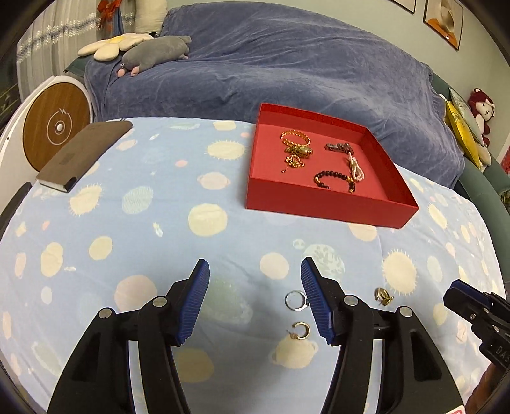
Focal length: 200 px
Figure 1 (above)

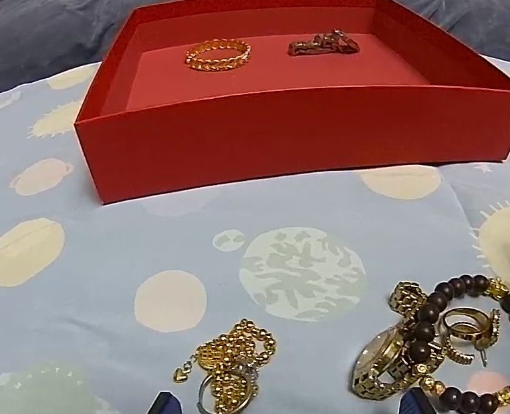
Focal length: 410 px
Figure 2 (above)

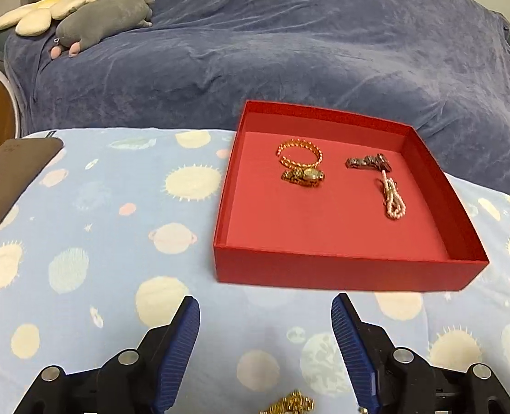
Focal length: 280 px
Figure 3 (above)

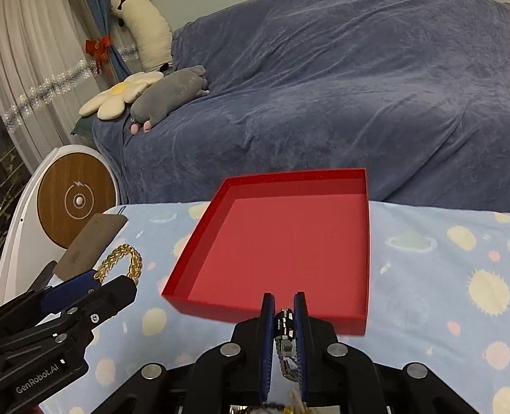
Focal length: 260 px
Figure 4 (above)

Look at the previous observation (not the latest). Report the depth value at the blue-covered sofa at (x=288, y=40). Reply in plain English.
Seen from the camera, the blue-covered sofa at (x=288, y=40) lies at a depth of 81.4 cm.
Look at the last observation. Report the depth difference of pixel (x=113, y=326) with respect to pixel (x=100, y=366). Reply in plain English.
The depth gap between pixel (x=100, y=366) and the farther pixel (x=113, y=326) is 5.3 cm.
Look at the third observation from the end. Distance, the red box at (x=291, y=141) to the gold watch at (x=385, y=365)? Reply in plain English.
The vector from the red box at (x=291, y=141) to the gold watch at (x=385, y=365) has a length of 11.7 cm.
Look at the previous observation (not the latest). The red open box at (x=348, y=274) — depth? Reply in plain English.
The depth of the red open box at (x=348, y=274) is 20.1 cm.
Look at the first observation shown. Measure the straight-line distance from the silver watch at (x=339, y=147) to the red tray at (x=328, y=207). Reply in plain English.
The red tray at (x=328, y=207) lies at a distance from the silver watch at (x=339, y=147) of about 18.9 cm.
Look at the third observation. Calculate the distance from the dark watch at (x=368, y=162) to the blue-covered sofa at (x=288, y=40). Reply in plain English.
The straight-line distance between the dark watch at (x=368, y=162) and the blue-covered sofa at (x=288, y=40) is 69.1 cm.
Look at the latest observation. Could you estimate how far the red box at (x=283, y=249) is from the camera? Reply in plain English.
From the lens, the red box at (x=283, y=249) is about 35.8 cm away.
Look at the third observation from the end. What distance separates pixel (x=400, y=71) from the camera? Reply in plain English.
Pixel (x=400, y=71) has a depth from the camera of 32.7 cm.
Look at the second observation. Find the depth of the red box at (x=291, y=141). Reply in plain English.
The camera is separated from the red box at (x=291, y=141) by 20.3 cm.
